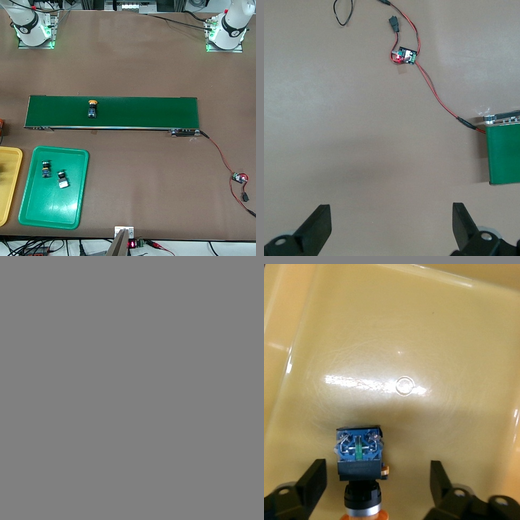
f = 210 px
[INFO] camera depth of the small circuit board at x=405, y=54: 543 mm.
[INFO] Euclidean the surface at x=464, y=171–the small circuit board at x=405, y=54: 363 mm.
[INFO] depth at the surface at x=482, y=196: 581 mm.
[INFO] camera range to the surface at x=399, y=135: 588 mm.
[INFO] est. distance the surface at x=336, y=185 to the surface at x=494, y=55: 580 mm.
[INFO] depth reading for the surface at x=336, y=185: 637 mm.
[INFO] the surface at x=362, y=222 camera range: 644 mm.
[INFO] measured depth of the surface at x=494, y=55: 522 mm.
